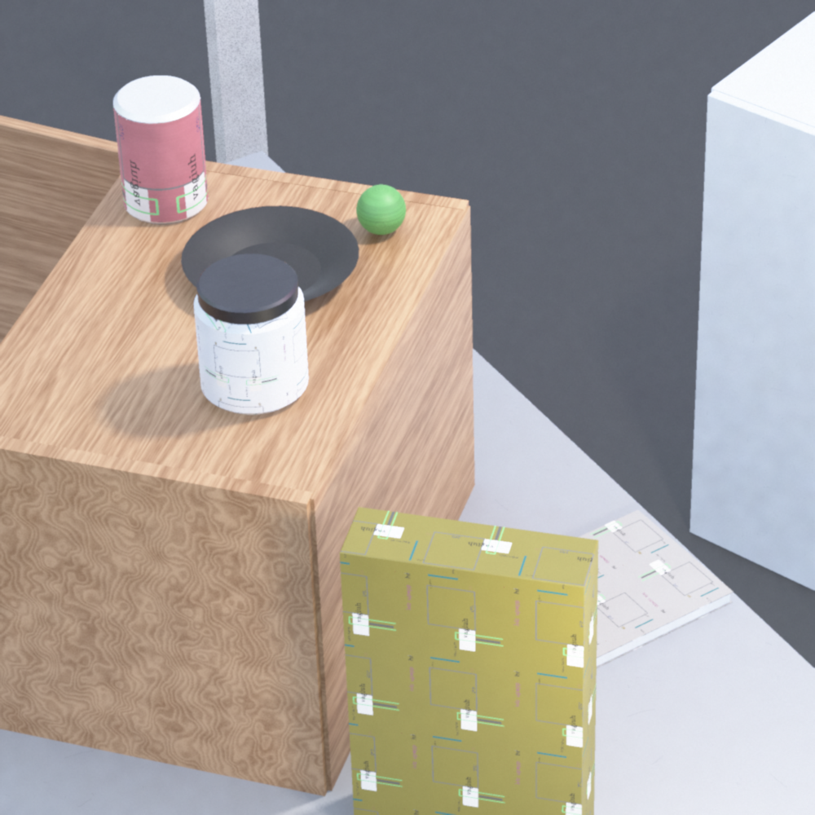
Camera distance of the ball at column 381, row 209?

about 2.47 m

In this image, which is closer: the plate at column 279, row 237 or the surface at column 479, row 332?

the plate at column 279, row 237

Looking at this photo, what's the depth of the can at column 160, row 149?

about 2.47 m

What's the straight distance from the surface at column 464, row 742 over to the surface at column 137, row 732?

about 0.31 m

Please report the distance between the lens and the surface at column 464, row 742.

about 2.27 m

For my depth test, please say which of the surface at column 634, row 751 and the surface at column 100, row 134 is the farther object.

the surface at column 100, row 134

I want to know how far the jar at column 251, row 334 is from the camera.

about 2.25 m

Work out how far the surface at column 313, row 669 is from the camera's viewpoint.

about 2.32 m

